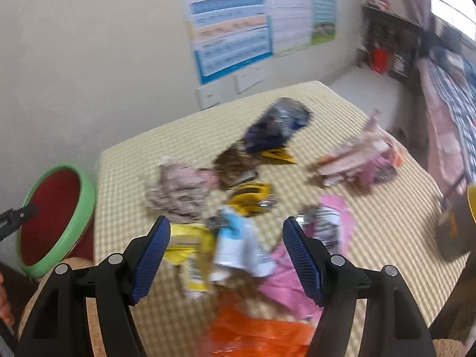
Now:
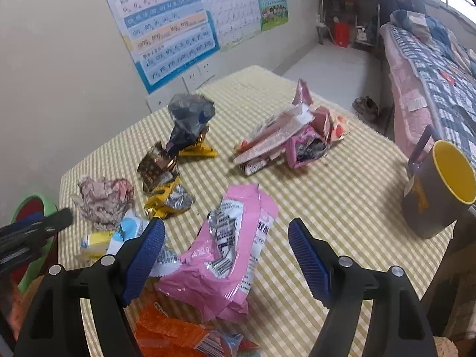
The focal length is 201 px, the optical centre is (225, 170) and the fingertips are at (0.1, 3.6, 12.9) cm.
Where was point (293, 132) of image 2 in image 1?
[371, 156]
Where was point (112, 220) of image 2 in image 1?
[194, 212]
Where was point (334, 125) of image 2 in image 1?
[395, 155]
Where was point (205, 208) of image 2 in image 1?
[287, 212]
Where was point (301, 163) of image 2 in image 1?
[374, 184]
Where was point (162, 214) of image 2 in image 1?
[245, 213]
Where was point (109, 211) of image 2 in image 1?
[194, 202]
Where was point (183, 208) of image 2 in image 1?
[267, 209]
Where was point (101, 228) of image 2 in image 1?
[175, 219]
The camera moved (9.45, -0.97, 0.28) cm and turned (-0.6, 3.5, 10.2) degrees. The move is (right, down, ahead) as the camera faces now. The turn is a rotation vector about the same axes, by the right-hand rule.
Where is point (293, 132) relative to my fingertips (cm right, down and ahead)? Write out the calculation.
Same point in image 1: (371, 156)
Lens distortion: too large to triangulate
Estimated depth ≈ 22.1 cm
Right of the camera ≈ 7.8 cm
Down from the camera ≈ -4.4 cm
From the fingertips = (right, down, depth) − fingertips = (7.8, -4.4, 22.1) − (0.1, 3.6, 12.9) = (7.7, -8.0, 9.2) cm
Would the fingertips close on that exact spot? no
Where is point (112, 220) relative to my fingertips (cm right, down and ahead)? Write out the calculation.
Same point in image 1: (194, 212)
Lens distortion: too large to triangulate
Estimated depth ≈ 20.5 cm
Right of the camera ≈ -13.3 cm
Down from the camera ≈ 5.9 cm
From the fingertips = (right, down, depth) − fingertips = (-13.3, 5.9, 20.5) − (0.1, 3.6, 12.9) = (-13.4, 2.3, 7.6) cm
Would the fingertips close on that exact spot? no
